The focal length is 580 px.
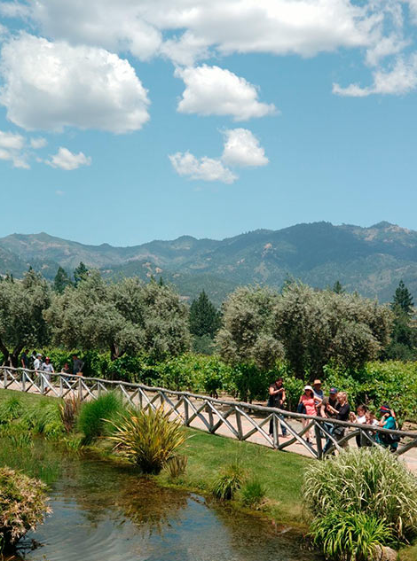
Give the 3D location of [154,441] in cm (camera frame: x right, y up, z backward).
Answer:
(-135, -407, -1471)

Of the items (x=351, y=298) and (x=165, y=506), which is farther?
(x=351, y=298)

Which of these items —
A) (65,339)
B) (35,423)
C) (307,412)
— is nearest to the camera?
(307,412)

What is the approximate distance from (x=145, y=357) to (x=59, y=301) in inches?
236

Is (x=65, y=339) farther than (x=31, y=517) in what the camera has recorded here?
Yes

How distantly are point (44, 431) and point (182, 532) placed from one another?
33.6 ft

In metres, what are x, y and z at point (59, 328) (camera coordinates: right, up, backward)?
(-8.48, -2.72, -33.15)

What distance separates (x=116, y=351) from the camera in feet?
110

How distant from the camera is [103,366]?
34.4 m

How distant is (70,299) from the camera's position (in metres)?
33.3

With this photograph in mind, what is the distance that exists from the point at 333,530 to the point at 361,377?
14.6 m

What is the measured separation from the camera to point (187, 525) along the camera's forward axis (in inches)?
442

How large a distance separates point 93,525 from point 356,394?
42.7ft

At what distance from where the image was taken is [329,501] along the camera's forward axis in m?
9.84

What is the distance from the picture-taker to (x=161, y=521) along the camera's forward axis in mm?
11441

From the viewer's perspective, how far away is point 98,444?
1785 cm

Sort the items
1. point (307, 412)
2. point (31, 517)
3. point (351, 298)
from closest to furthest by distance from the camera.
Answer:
point (31, 517) → point (307, 412) → point (351, 298)

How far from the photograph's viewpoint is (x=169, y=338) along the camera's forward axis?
1276 inches

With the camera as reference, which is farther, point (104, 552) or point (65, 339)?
point (65, 339)

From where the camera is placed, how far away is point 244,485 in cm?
1268

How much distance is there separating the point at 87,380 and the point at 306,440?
10.8 metres

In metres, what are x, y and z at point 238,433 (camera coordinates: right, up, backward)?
(0.85, -4.39, -16.68)

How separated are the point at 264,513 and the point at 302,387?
12.1 metres
